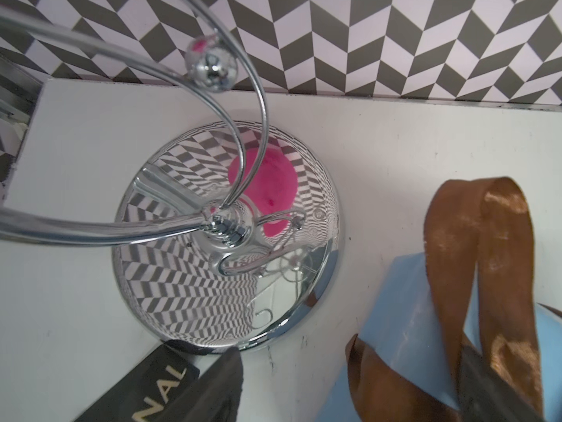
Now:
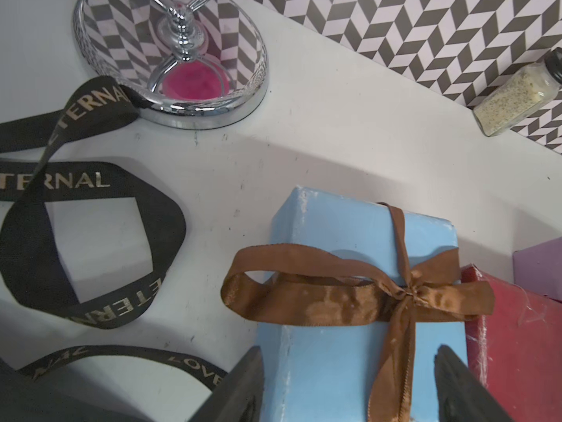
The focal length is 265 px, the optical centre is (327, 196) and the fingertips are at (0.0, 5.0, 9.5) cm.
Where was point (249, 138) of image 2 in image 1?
[334, 330]
